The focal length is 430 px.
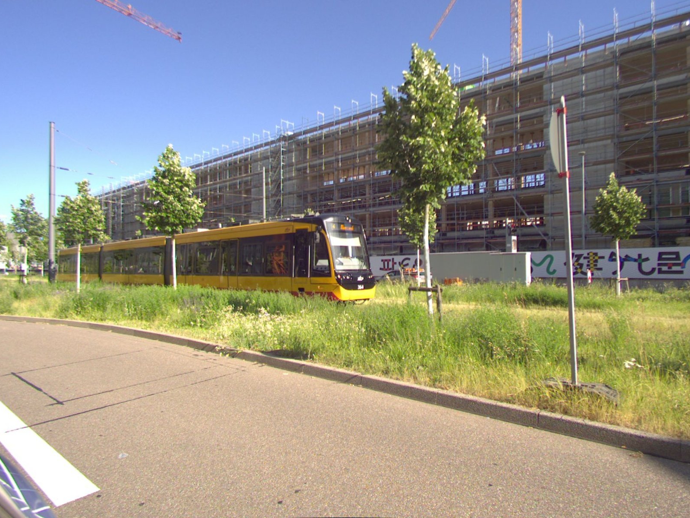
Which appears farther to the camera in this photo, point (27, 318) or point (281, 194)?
point (281, 194)

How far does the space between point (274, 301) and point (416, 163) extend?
6362 millimetres

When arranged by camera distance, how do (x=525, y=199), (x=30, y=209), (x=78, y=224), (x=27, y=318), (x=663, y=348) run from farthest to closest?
(x=525, y=199) → (x=30, y=209) → (x=78, y=224) → (x=27, y=318) → (x=663, y=348)

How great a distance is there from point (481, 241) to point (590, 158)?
11717 mm

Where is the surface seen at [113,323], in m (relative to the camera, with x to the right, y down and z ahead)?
(-5.80, 1.56, 10.80)

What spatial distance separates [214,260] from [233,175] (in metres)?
61.0

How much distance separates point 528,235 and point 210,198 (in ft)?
180

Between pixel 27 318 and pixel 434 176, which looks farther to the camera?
pixel 27 318

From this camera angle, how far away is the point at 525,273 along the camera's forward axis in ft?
77.4

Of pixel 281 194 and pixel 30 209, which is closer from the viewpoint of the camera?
pixel 30 209

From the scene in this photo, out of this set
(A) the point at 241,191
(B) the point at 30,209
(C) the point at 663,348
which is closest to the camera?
(C) the point at 663,348

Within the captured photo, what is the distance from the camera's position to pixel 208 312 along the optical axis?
9.66 metres

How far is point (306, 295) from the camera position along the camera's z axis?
15521 millimetres

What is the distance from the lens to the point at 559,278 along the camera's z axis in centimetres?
3306

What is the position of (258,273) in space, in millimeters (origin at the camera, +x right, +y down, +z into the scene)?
(-3468, 553, 17364)

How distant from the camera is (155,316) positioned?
35.7 feet

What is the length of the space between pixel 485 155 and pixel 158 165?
11298 mm

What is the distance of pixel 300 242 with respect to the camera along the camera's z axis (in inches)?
603

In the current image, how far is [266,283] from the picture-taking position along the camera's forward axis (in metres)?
16.8

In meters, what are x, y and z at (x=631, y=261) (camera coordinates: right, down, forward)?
(19.79, 0.17, 29.57)

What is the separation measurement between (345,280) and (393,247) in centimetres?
3557

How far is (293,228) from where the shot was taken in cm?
1597

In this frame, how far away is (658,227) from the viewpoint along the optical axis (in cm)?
3413
